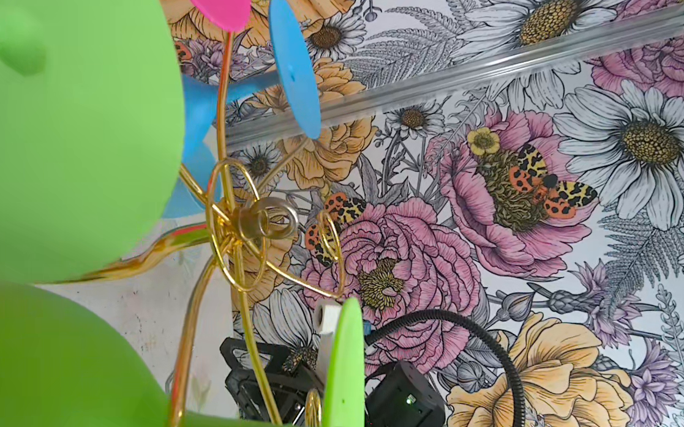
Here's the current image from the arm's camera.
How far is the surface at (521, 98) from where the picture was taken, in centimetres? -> 86.1 centimetres
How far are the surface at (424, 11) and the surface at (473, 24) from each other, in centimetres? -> 11.1 centimetres
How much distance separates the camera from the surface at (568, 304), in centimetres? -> 76.7 centimetres
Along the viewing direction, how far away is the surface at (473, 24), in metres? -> 0.760 metres
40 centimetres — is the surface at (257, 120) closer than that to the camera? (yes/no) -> no
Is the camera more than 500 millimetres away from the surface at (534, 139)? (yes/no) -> yes
